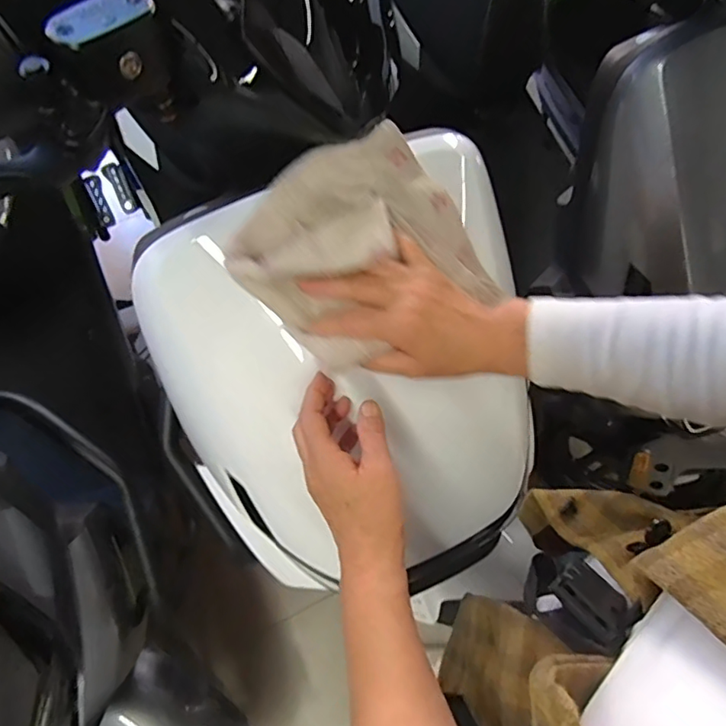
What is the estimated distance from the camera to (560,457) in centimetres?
119.5

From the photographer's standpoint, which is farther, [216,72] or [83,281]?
[83,281]

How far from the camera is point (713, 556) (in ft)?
0.767

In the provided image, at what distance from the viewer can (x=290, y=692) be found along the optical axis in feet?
3.771

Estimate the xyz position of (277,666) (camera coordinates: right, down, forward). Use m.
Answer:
(-0.181, 0.644, 1.165)

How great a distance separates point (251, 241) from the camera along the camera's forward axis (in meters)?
0.422

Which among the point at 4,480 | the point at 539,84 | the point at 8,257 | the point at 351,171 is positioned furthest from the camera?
the point at 539,84

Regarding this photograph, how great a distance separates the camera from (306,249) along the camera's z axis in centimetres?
39.4

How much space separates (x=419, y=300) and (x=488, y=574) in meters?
0.553

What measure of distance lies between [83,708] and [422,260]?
609 millimetres

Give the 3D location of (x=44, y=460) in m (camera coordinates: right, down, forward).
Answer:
(-0.387, 0.119, 0.667)

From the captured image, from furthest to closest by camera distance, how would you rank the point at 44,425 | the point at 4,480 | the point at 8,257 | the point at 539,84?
the point at 539,84, the point at 8,257, the point at 44,425, the point at 4,480

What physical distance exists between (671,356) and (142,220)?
1157 mm

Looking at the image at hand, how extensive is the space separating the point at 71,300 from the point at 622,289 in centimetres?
98.4

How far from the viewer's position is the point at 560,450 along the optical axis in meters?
1.194

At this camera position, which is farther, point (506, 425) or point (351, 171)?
point (506, 425)

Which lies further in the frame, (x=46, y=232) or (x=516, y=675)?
(x=46, y=232)

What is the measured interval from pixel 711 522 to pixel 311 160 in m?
0.344

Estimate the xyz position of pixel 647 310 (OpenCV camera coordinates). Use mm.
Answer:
(198, -36, 381)

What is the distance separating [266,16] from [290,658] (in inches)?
46.31

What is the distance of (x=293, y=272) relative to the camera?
0.397 meters

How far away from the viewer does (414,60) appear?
1.004 meters

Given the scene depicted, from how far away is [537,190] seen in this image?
3.725 ft
